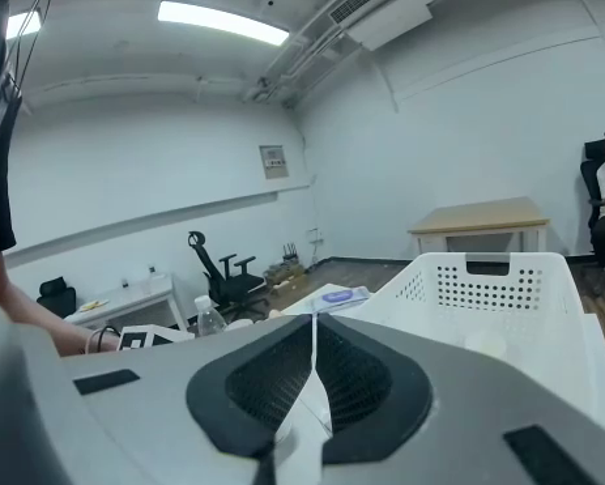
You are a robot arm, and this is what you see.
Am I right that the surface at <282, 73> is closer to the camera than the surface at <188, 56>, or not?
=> no
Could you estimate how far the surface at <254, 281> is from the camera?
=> about 2.26 meters
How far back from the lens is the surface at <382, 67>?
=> about 1.83 meters
